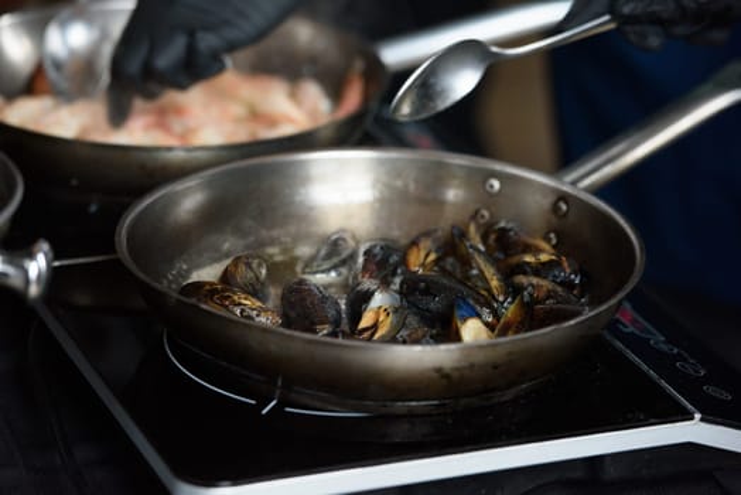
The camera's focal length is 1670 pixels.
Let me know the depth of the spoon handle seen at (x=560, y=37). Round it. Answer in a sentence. The depth of the spoon handle seen at (x=560, y=37) is 94 cm.
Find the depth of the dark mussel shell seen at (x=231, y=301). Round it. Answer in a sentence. The scene depth at the dark mussel shell seen at (x=231, y=301) is 87 cm.
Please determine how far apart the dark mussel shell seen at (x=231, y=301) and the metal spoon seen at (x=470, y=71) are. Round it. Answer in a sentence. The Euclidean distance from the dark mussel shell seen at (x=231, y=301) to the metal spoon seen at (x=470, y=71) measures 20 cm.
